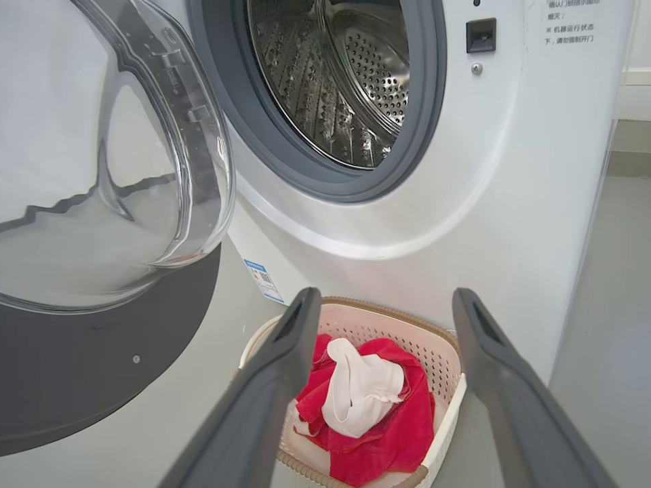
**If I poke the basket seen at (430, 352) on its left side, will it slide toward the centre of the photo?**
no

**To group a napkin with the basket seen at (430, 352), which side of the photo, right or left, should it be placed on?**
right

